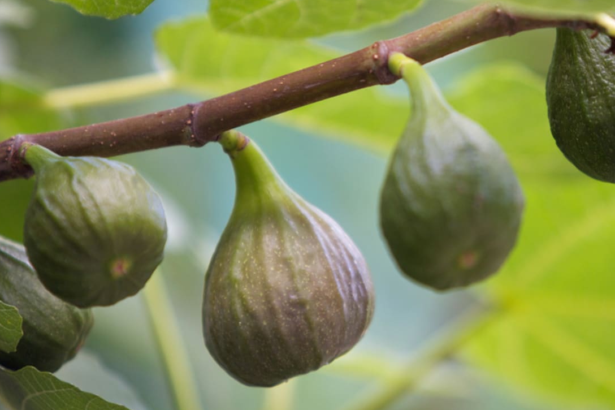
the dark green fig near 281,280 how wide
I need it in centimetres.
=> approximately 3.7 cm
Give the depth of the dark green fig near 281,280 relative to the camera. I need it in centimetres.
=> approximately 32.5 cm
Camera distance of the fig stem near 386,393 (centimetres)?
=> approximately 53.3 cm
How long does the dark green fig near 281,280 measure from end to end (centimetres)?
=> approximately 5.5 cm
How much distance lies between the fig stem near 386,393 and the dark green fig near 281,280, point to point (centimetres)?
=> approximately 21.8 cm
